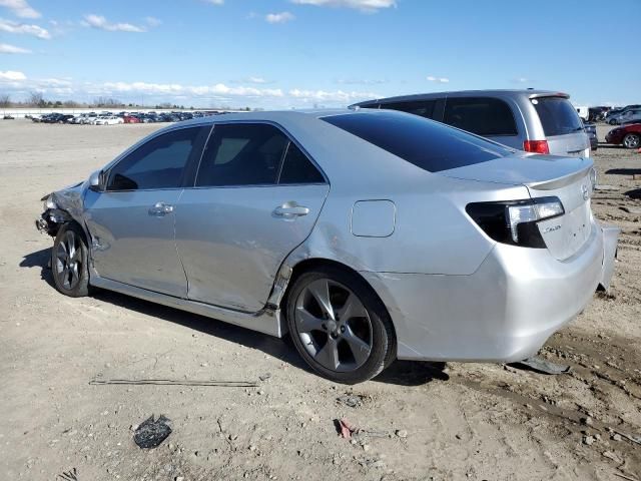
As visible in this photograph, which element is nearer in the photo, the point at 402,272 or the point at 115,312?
the point at 402,272

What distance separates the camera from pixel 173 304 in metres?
4.34

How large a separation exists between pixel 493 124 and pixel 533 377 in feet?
16.0

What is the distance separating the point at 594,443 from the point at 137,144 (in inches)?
154

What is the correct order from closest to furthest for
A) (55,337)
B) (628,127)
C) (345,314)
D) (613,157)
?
(345,314) → (55,337) → (613,157) → (628,127)

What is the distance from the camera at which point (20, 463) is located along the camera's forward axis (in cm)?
286

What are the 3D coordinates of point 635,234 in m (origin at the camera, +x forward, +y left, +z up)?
(7.18, -3.95, 0.07)

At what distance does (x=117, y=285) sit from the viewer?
484 cm

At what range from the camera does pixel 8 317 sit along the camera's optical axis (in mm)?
4891

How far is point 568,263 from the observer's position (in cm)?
301

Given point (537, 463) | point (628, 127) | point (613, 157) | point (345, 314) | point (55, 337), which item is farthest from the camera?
point (628, 127)

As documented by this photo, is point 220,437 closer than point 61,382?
Yes

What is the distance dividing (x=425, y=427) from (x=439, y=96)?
6.39 m

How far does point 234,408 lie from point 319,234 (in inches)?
43.8

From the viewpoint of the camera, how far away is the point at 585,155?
795cm

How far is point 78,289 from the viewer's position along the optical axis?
17.1 feet

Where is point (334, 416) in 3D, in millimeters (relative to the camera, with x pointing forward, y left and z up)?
(3166, -75, -971)

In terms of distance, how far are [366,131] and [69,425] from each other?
244 cm

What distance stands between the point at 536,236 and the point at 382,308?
89 centimetres

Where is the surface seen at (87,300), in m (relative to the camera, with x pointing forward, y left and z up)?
(5.28, 2.14, -0.55)

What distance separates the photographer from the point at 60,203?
546 centimetres

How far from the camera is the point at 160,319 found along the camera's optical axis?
15.6ft

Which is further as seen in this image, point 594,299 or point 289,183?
point 594,299
